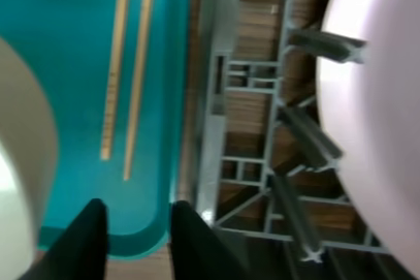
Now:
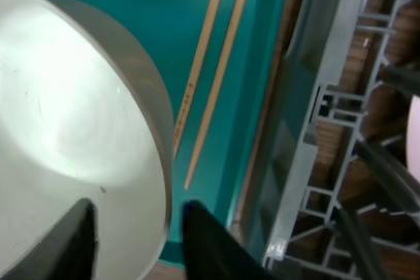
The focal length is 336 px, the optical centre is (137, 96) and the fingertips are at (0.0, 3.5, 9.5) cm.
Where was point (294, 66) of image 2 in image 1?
[204, 41]
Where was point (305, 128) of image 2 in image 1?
[212, 100]
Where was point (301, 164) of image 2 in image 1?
[212, 136]
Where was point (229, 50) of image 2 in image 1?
[146, 33]
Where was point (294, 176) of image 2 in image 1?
[208, 148]
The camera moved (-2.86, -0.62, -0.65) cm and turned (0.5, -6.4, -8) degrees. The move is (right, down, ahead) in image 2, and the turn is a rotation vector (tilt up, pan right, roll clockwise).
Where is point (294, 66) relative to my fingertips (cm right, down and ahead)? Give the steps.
Same point in image 1: (204, 41)
Lens distortion: small
Corrected for the turn = (204, 41) rotated by (-0.5, 6.4, 8) degrees = (251, 55)
Shift in x = 251 - 294 = -43 px
Pixels from centre = 251 - 137 = 114 px
Depth = (focal length * move right - pixels from centre * move ahead) / shift = (336 * (-2.86) - 114 * (-0.65)) / (-43) = (-960.96 - (-74.1)) / (-43) = -886.86 / (-43) = 20.6 cm
Right of the camera = (x - centre x) * depth / focal length = (294 - 137) * 20.6 / 336 = 9.6 cm
Down from the camera = (y - centre y) * depth / focal length = (66 - 96) * 20.6 / 336 = -1.8 cm
From the fingertips = (right, down, depth) - fingertips = (9.6, -1.8, 20.6) - (0.0, 3.5, 9.5) = (9.6, -5.3, 11.1) cm
Between the fingers? no
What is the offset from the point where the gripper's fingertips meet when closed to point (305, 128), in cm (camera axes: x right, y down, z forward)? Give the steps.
Same point in image 1: (212, 100)
Lens distortion: small
Corrected for the turn = (212, 100) rotated by (-0.5, 6.4, 8) degrees = (251, 117)
Shift in x = 251 - 305 = -54 px
Pixels from centre = 251 - 137 = 114 px
Depth = (focal length * move right - pixels from centre * move ahead) / shift = (336 * (-2.86) - 114 * (-0.65)) / (-54) = (-960.96 - (-74.1)) / (-54) = -886.86 / (-54) = 16.4 cm
Right of the camera = (x - centre x) * depth / focal length = (305 - 137) * 16.4 / 336 = 8.2 cm
Down from the camera = (y - centre y) * depth / focal length = (128 - 96) * 16.4 / 336 = 1.6 cm
From the fingertips = (right, down, depth) - fingertips = (8.2, 1.6, 16.4) - (0.0, 3.5, 9.5) = (8.2, -1.9, 6.9) cm
Between the fingers? no
